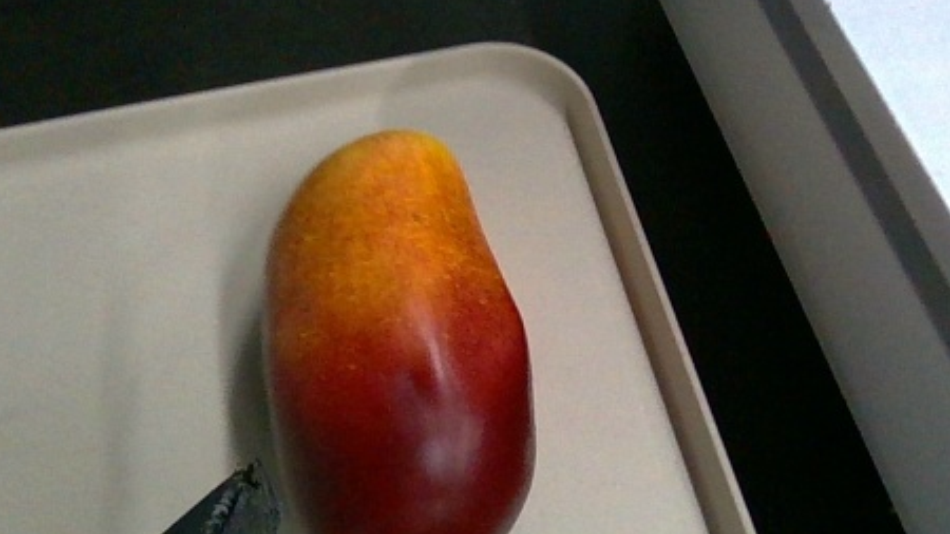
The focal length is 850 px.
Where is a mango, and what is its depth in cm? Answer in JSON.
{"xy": [395, 366], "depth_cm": 17.8}
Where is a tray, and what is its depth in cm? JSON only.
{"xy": [32, 340], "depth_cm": 24.0}
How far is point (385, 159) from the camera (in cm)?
21.5
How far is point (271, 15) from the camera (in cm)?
30.8
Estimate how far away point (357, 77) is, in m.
0.280
